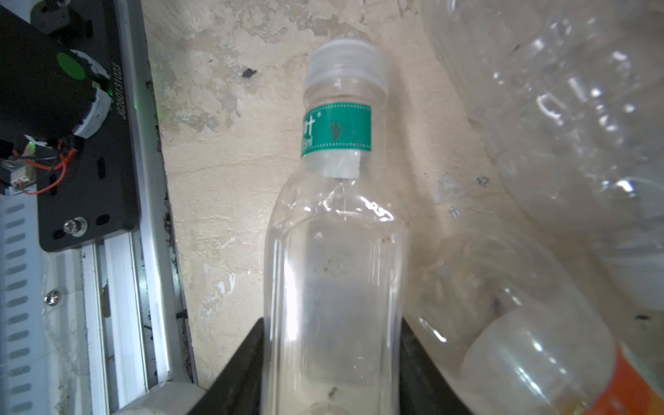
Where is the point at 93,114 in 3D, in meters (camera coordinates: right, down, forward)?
(-0.161, -0.058, 0.160)

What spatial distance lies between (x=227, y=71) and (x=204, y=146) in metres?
0.054

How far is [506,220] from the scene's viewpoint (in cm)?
12.9

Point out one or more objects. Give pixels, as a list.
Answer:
- green-banded bottle [334,251]
- orange-labelled bottle [538,359]

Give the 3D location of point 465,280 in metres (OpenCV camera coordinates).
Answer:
(0.075, 0.039, 0.128)

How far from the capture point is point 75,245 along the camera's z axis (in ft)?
0.529

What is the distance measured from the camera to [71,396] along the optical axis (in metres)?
0.151

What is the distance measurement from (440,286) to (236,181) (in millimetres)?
139

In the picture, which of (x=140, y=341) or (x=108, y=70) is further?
(x=108, y=70)

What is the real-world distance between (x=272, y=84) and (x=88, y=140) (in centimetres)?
13.8

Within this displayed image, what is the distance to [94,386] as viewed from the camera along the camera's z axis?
15.2 cm

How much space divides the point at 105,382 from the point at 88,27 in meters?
0.244

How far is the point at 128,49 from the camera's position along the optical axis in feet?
0.603

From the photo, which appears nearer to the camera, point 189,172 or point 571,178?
point 571,178

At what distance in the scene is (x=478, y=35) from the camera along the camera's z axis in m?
0.098

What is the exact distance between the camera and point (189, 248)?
15.5cm

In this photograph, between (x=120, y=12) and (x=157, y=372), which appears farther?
(x=120, y=12)

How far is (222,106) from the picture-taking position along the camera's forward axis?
166 mm
